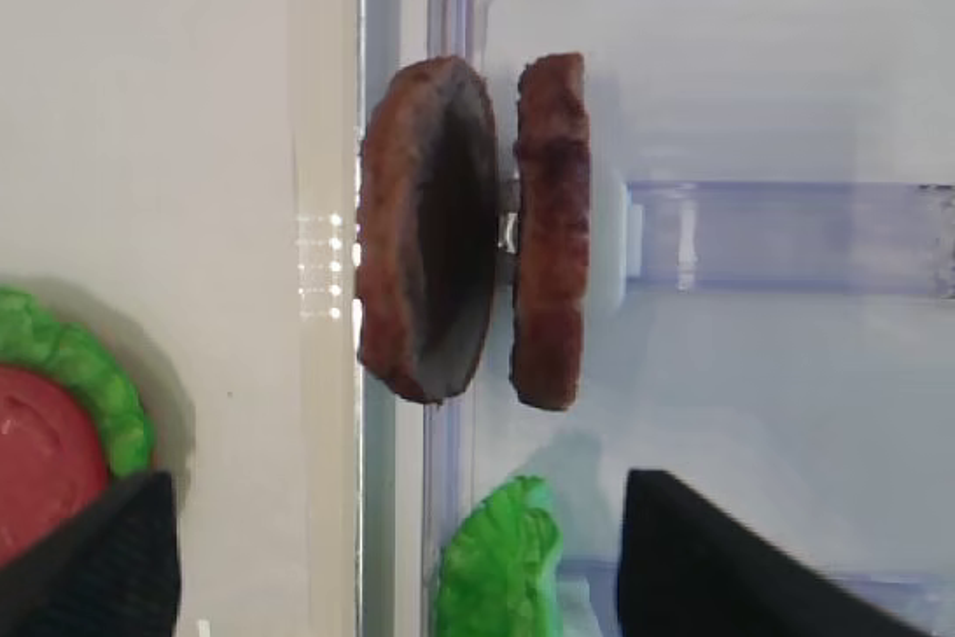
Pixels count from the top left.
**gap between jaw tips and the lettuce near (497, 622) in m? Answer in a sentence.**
The straight-line distance between the gripper tips and the lettuce near (497, 622) is 0.176 meters.

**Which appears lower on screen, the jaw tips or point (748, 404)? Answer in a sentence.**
The jaw tips are lower in the picture.

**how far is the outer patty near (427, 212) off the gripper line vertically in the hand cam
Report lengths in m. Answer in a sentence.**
The up/down move of the end effector in its own frame that lines it up with the outer patty near (427, 212) is 0.025 meters up.

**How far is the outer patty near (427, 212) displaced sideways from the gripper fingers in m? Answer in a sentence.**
The lateral shift required before the jaws line up with the outer patty near (427, 212) is 0.007 meters right.

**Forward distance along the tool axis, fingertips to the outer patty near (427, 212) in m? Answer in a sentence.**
The approach-axis offset between the TCP and the outer patty near (427, 212) is 0.092 meters.

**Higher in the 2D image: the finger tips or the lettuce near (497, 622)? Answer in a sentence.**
In the 2D image, the finger tips appear higher than the lettuce near (497, 622).

